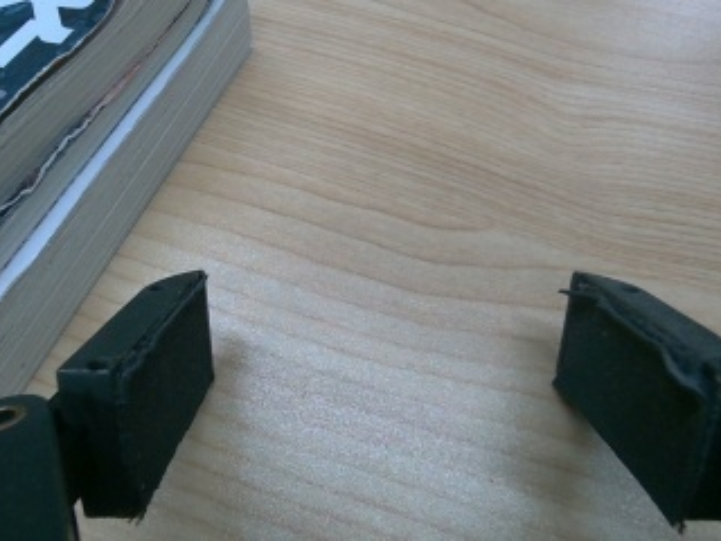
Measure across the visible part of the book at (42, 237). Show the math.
Actual size ≈ 2.3 cm
Opposite edges: (12, 213), (95, 279)
Apparent size = √((95 − 12)² + (279 − 213)²) = 106 px
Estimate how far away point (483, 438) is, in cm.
9.7
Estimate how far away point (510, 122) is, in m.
0.139
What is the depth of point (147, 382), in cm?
6.5
